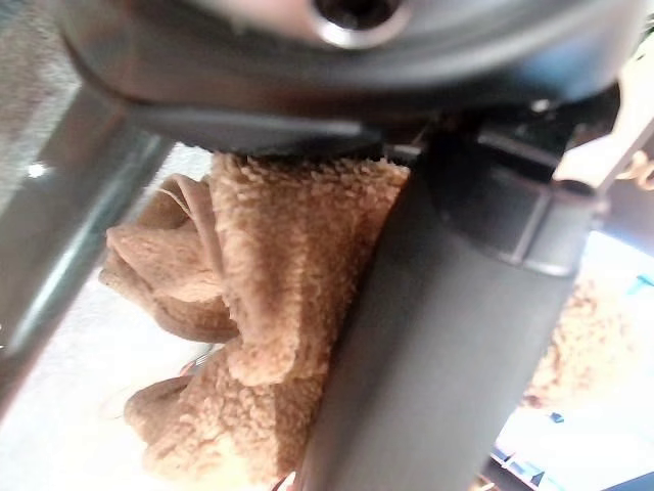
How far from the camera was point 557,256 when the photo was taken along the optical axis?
0.197 ft

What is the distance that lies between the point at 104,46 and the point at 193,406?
8.1 cm

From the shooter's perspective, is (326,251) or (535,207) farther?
(326,251)

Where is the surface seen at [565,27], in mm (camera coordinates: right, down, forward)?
(31, -32, 43)

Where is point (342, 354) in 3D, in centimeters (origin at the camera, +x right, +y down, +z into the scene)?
(0.0, 2.6, 8.2)

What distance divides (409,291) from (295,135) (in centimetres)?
4.1

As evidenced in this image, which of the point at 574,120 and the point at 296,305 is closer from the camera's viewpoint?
the point at 574,120

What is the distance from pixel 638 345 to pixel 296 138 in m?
0.104

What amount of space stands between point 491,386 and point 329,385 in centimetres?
4.0

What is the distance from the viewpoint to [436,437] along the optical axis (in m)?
0.072

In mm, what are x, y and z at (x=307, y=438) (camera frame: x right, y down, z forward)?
(-10, 51, 88)

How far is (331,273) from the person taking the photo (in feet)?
0.267

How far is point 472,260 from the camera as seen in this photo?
0.205 ft

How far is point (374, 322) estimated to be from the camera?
0.075m

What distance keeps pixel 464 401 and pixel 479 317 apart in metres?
0.020

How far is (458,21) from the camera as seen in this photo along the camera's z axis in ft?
0.146

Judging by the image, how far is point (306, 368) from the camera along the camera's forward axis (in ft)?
0.271

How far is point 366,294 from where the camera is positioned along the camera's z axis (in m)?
0.079

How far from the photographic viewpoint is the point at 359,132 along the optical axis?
6.4cm
